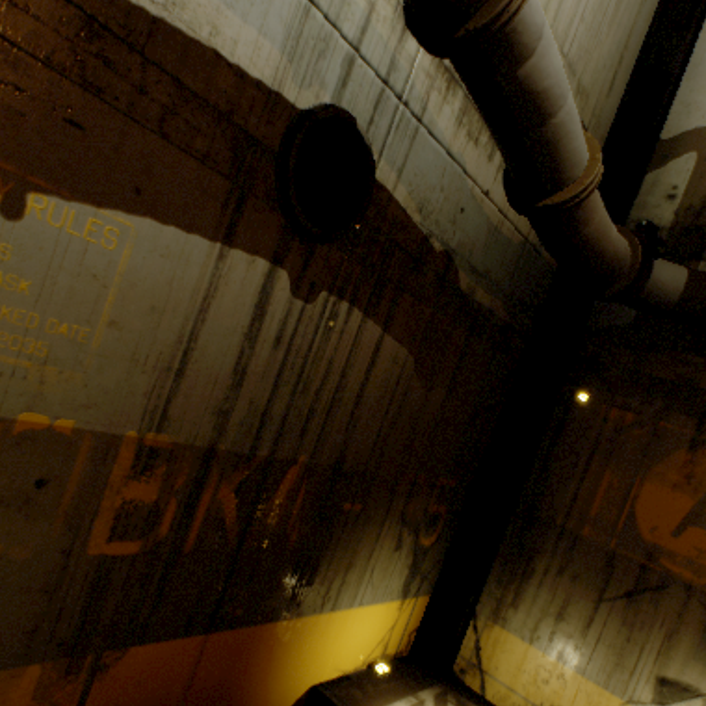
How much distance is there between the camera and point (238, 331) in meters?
3.76

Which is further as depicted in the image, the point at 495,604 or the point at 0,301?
the point at 495,604

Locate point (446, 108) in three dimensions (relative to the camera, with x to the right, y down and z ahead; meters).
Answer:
(0.72, -1.84, 4.72)

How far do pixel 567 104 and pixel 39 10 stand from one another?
2696 millimetres

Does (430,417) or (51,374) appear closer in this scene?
(51,374)

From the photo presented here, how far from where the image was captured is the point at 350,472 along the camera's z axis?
5.00 m

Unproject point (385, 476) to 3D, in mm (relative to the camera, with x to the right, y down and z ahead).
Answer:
(300, 1164, 5419)

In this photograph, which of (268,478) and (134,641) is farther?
(268,478)

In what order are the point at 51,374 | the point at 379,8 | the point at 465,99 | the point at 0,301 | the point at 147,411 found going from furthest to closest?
the point at 465,99 > the point at 379,8 > the point at 147,411 > the point at 51,374 > the point at 0,301

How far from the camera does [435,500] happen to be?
6275mm

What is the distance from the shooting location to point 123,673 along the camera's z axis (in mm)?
3722

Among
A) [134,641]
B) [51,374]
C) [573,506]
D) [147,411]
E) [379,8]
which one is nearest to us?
[51,374]

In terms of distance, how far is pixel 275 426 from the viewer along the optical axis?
420cm

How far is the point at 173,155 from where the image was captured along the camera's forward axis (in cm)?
318

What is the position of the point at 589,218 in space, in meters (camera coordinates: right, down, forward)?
(1.67, -0.93, 4.26)

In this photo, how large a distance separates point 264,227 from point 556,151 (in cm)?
183

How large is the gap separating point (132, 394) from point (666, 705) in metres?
5.65

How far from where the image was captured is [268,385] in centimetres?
405

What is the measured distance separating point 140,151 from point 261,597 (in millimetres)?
3292

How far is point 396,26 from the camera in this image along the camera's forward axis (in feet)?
13.5

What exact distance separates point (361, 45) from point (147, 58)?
1503 mm

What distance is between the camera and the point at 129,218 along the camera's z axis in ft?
10.1

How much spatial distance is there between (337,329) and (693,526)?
411 centimetres
